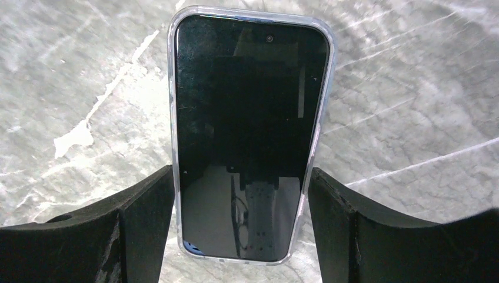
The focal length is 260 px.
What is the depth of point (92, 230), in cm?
6.8
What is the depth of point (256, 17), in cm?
10.7
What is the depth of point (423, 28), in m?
0.138
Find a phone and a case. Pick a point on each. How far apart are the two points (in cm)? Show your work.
Phone: at (252, 58), depth ~ 11.4 cm
Case: at (255, 16), depth ~ 10.7 cm
Difference across the image ~ 1.6 cm
Depth difference = 11.4 - 10.7 = 0.7 cm
Total distance = sqrt(difference across the image**2 + depth difference**2) = sqrt(1.6**2 + 0.7**2) = 1.7 cm
